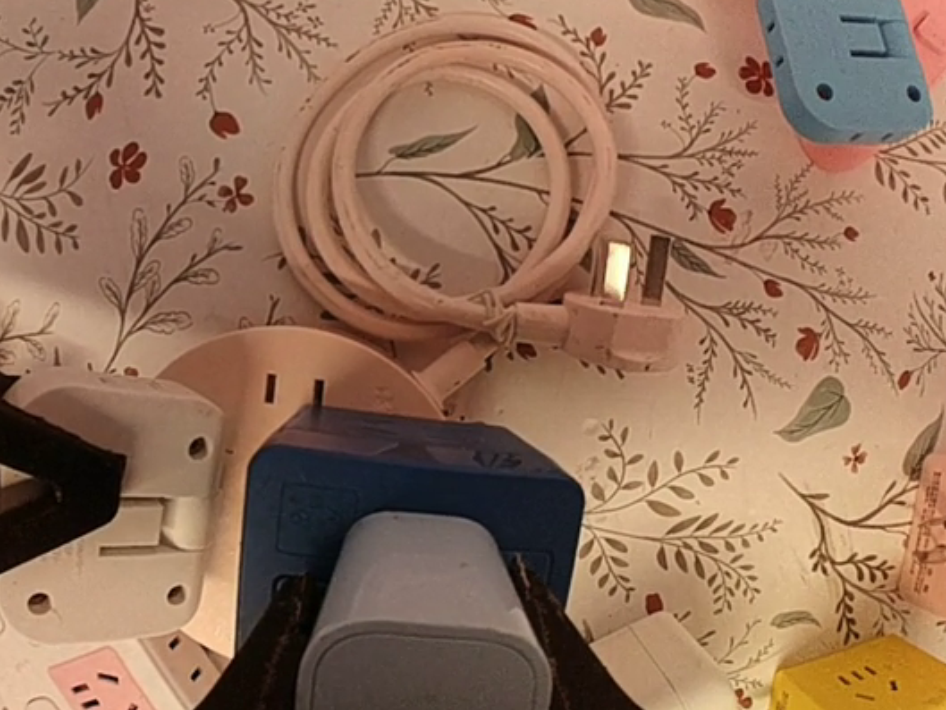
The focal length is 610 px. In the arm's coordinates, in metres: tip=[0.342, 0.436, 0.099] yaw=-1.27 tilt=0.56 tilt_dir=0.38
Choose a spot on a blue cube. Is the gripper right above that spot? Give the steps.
Blue cube: pixel (836, 27)
Spot straight below the gripper: (411, 600)
Error right in the image ~ 0.137 m
Error up in the image ~ 0.138 m
Image right, in the arm's axes = (cos(yaw), sin(yaw)) = (cos(-1.27), sin(-1.27)) = (0.296, -0.955)
Image up, in the arm's axes = (-sin(yaw), cos(yaw)) = (0.955, 0.296)
Move = error right * image right + error up * image up = 0.137 * (0.296, -0.955) + 0.138 * (0.955, 0.296) = (0.172, -0.090) m
New position = tip + move = (0.342, 0.436) + (0.172, -0.090) = (0.514, 0.346) m
Distance to move = sqrt(0.172**2 + (-0.090)**2) = 0.194 m
Lined up (within 0.02 m)? 0.194 >= 0.02, so no
